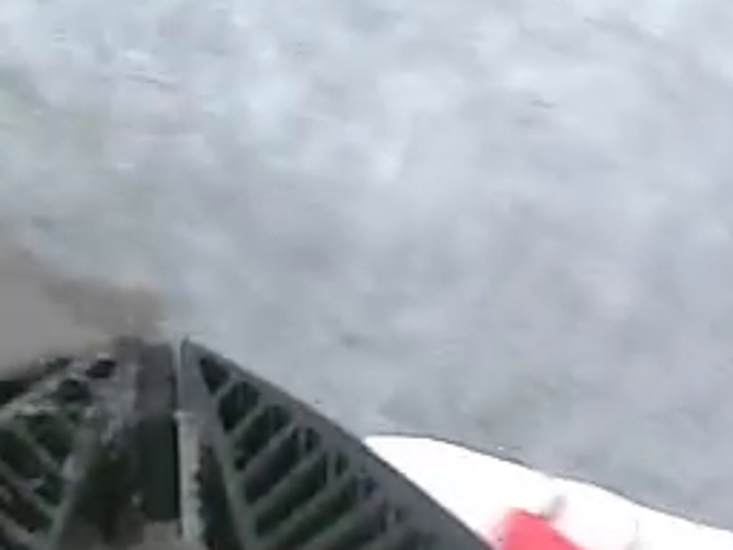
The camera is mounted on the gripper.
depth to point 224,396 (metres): 0.12
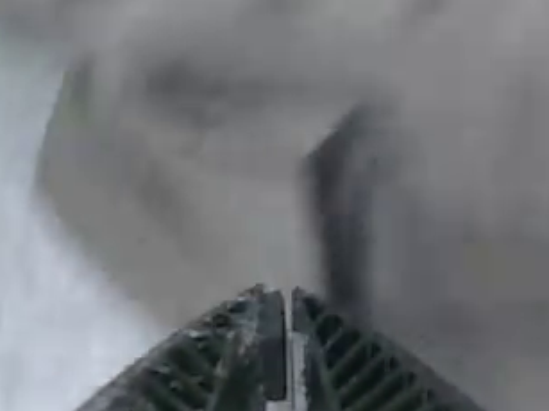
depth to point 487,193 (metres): 0.17
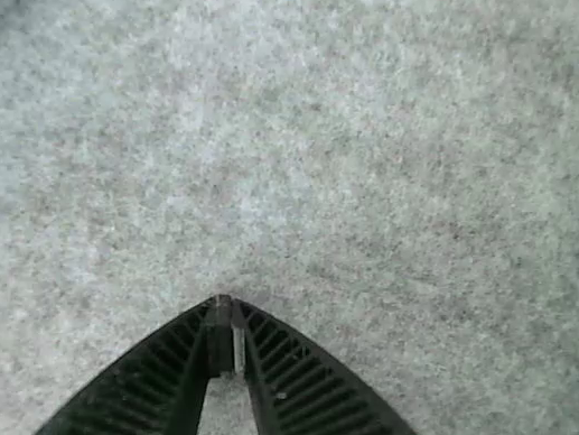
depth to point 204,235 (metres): 0.12
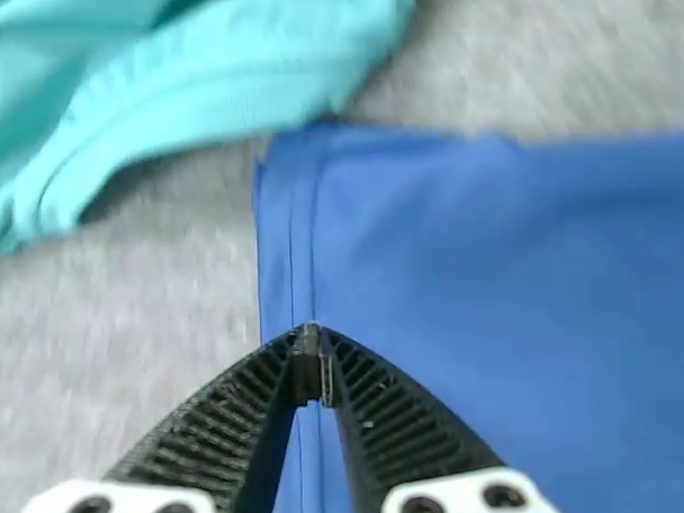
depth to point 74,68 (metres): 0.17
